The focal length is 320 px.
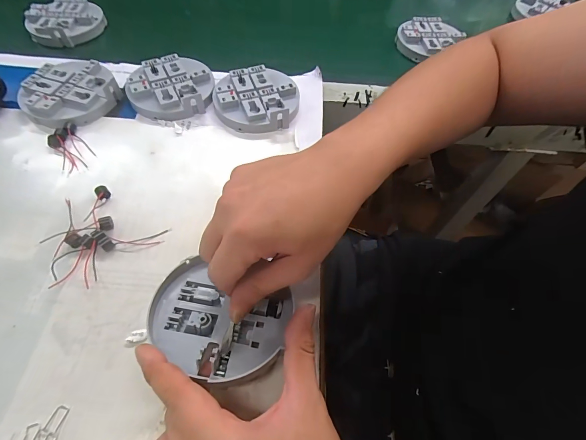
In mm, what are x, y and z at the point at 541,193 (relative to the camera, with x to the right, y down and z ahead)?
(833, -91, 1079)

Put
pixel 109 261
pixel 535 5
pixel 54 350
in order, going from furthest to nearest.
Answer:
pixel 535 5 → pixel 109 261 → pixel 54 350

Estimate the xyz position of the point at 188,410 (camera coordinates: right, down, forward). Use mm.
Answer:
(-57, 104, 175)

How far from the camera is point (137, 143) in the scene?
359 mm

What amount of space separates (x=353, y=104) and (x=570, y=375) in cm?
37.1

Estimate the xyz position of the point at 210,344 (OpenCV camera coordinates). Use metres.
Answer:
(-0.059, 0.089, 0.230)

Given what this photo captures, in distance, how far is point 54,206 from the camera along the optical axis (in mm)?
307

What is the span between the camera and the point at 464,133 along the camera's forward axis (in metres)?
0.304

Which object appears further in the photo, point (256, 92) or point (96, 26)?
point (96, 26)

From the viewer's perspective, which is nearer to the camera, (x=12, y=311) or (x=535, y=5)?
(x=12, y=311)

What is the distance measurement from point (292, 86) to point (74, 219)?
0.893 feet

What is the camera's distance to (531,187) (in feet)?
3.543

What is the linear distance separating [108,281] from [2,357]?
8.5 cm

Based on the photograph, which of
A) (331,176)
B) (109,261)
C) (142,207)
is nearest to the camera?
(331,176)

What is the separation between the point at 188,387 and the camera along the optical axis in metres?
0.187

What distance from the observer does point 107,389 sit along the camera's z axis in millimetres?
234

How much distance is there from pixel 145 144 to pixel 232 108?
10.4cm

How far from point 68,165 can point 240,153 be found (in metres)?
0.178

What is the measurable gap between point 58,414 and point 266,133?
31.1cm

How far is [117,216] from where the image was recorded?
30.9cm

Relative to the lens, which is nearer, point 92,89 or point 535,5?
point 92,89

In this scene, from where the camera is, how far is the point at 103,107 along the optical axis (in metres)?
0.375

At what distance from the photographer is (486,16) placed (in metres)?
0.737
